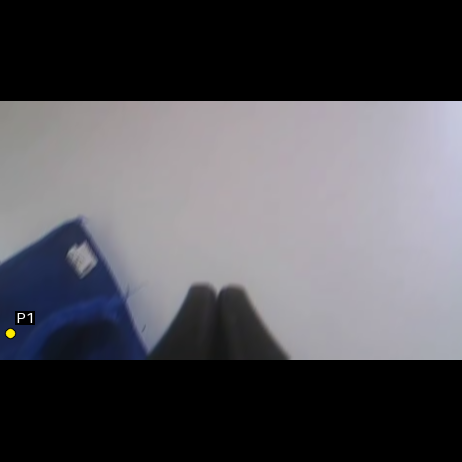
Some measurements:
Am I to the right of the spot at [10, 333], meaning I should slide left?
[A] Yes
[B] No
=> A
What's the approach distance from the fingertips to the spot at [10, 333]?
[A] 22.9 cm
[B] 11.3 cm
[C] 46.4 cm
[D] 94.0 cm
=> A
